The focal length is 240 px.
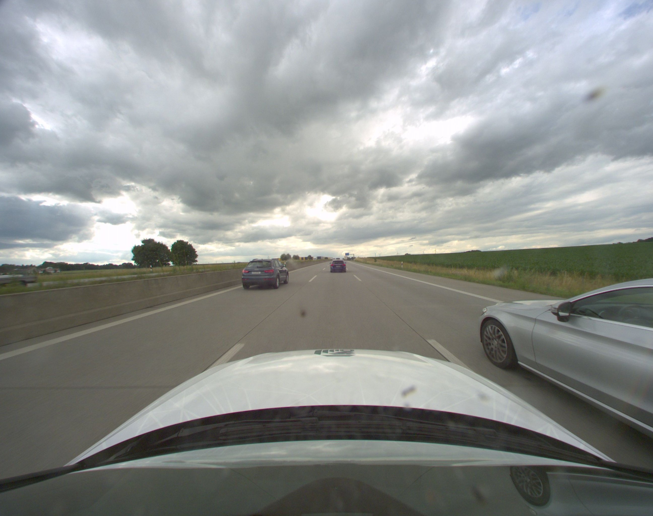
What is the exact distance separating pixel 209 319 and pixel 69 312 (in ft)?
10.0

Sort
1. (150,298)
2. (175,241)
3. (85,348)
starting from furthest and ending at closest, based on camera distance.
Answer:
1. (175,241)
2. (150,298)
3. (85,348)

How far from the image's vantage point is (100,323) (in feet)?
19.7

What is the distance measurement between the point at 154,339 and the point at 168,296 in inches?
198

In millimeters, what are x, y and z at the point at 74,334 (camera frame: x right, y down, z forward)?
(-5340, 1604, 5080)

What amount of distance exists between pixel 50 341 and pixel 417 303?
892 cm

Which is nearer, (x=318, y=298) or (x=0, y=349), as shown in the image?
(x=0, y=349)

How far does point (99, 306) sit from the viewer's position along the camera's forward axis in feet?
21.0

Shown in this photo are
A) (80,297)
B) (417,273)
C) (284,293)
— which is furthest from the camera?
(417,273)

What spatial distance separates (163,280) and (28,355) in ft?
16.9

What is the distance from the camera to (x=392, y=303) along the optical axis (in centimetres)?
806

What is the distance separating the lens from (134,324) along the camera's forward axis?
19.4 feet

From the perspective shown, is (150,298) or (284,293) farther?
(284,293)

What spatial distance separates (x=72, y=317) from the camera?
5703 mm

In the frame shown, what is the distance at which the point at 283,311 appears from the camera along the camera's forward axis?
7082mm

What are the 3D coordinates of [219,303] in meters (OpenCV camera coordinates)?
(-3.82, 1.61, 8.40)

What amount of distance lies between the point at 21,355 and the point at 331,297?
299 inches

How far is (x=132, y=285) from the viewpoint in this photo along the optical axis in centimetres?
761

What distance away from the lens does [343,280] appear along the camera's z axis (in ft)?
56.8

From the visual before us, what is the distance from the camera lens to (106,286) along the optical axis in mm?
6712

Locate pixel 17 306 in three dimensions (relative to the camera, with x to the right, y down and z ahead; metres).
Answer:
(-6.19, 0.97, 4.82)

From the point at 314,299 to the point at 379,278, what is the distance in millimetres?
10266

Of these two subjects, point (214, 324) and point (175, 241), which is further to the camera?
point (175, 241)
